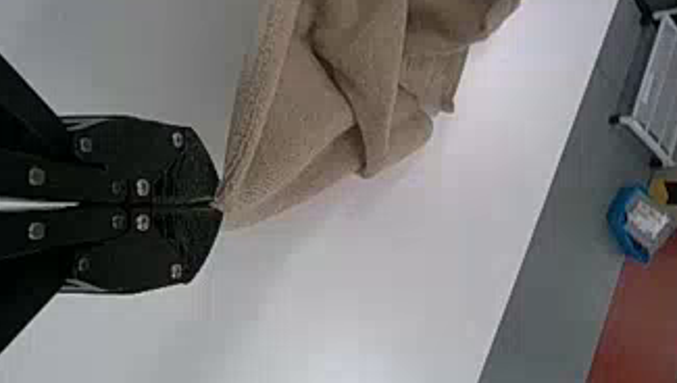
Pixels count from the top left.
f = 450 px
Range to the point at (578, 348)? I need it in meters. Number only.

1.80

Which object lies further away from the lens, the point at (126, 346) or the point at (384, 363)?

point at (384, 363)

What's the distance between the point at (578, 348) and the point at (644, 86)? I need it in meters. Number only.

1.15

Report the depth value at the point at (611, 227). I need it in meters. Number only.

1.88

